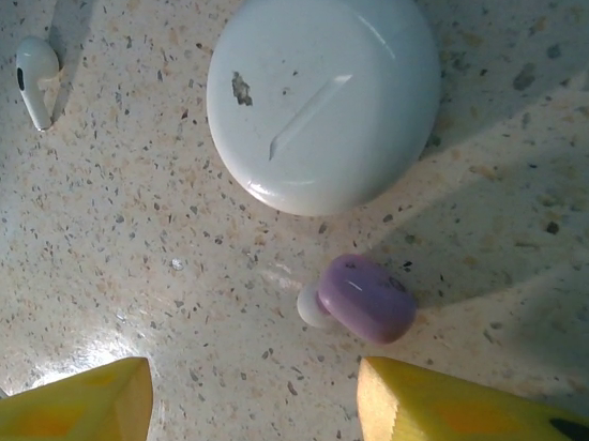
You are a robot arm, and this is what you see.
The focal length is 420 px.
**From the camera's angle, does the white earbud at (35,59) head right if it's pushed at the lilac earbud at (357,293)?
[A] yes
[B] no**
A

**For someone standing behind the camera and facing the same way, is the white earbud at (35,59) to their left or right of the lilac earbud at (357,293)?
[A] left
[B] right**
A

**Assuming identical actual sizes, which would cover more pixels: the white earbud at (35,59) or the lilac earbud at (357,293)?
[A] the white earbud
[B] the lilac earbud**
B

